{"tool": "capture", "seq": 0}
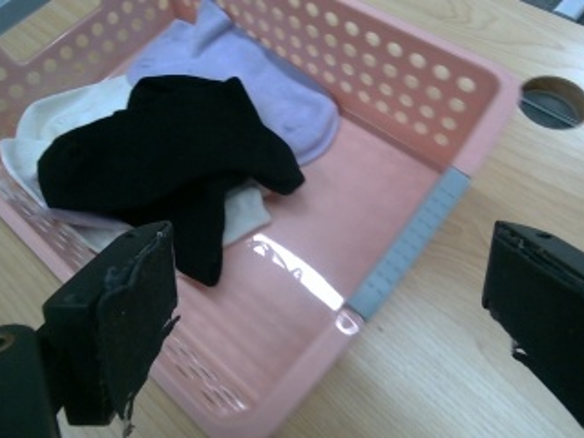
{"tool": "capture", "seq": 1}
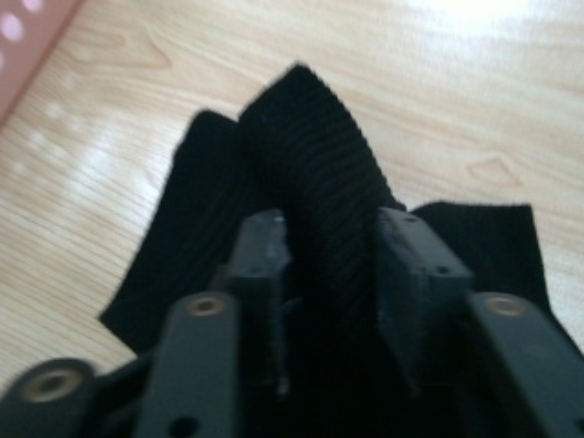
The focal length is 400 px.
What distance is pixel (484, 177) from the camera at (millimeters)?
Around 159mm.
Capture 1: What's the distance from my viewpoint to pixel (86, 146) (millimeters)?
168mm or so.
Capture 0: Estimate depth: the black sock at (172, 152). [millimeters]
It's roughly 252mm from the lens.
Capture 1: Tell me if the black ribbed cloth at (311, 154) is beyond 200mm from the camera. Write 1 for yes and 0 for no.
0
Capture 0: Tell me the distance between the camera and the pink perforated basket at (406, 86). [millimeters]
238mm, roughly.
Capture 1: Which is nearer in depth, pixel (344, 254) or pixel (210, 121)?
Pixel (344, 254), it seems.
